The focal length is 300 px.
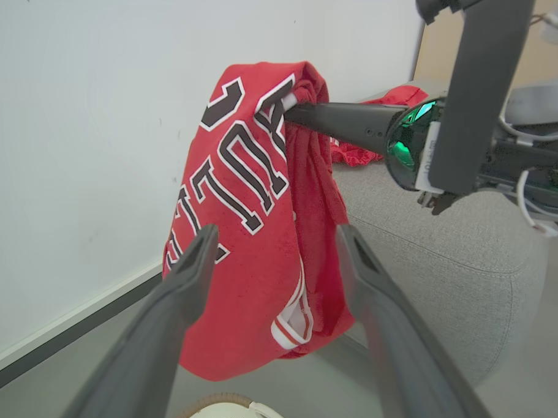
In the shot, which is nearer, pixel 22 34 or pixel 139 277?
pixel 22 34

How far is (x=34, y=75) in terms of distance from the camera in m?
0.395

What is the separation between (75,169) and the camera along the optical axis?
0.482m

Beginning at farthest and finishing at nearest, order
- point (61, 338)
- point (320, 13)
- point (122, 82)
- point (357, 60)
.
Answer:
point (357, 60)
point (320, 13)
point (61, 338)
point (122, 82)

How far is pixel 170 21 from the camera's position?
0.508m

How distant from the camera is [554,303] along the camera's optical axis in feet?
2.271

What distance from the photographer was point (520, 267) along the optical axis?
0.362 m

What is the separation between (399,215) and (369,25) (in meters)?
0.864

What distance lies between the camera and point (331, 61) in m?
0.901

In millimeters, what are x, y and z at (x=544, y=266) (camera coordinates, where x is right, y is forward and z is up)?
(364, 404, -79)

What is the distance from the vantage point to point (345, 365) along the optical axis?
0.574 metres

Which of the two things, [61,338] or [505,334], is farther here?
[61,338]

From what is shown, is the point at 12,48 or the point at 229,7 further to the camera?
the point at 229,7

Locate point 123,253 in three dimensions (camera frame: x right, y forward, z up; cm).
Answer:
(-32.0, 61.0, -9.3)

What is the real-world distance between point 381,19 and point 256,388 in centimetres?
118.8

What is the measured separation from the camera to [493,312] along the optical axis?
357mm

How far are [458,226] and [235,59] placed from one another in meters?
0.544

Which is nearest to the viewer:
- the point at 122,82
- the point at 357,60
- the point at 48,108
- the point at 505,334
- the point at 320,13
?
the point at 505,334

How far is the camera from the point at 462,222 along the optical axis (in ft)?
1.291

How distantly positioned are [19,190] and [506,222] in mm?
697

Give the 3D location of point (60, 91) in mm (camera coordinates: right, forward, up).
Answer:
(-324, 426, 175)

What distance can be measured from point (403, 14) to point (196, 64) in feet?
3.215

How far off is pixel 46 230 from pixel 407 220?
0.566m
